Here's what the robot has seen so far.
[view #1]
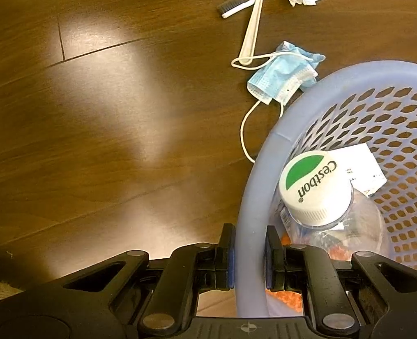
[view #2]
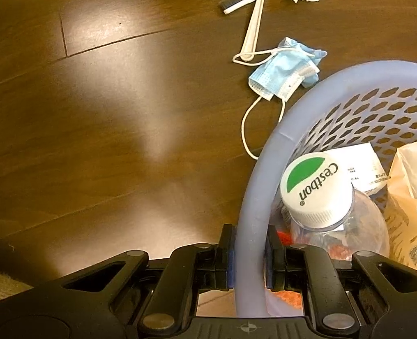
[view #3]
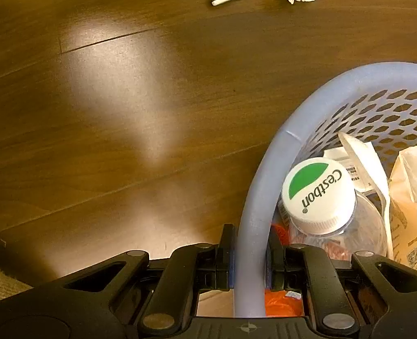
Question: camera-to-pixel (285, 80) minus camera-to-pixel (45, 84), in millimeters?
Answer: 61

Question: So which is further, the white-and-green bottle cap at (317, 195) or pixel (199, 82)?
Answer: pixel (199, 82)

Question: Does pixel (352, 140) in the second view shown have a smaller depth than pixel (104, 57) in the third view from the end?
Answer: yes

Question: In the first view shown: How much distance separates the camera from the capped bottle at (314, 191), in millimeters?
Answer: 101

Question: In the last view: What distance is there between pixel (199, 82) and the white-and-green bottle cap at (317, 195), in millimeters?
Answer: 210

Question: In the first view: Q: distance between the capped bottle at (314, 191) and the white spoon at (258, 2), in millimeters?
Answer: 262

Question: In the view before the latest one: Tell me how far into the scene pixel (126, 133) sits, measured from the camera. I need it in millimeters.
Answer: 268

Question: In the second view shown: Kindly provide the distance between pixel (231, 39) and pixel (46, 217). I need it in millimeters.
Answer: 244

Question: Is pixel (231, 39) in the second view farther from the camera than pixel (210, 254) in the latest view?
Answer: yes

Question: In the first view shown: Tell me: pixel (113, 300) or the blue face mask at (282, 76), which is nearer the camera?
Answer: pixel (113, 300)

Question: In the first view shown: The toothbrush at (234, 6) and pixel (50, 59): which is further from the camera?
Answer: toothbrush at (234, 6)

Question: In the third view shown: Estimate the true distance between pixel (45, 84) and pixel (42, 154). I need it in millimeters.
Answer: 63

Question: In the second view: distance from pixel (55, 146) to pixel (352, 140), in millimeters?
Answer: 242

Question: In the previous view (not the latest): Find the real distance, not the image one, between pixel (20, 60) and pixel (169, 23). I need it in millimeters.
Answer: 148

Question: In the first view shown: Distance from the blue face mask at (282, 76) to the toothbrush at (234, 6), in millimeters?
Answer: 91

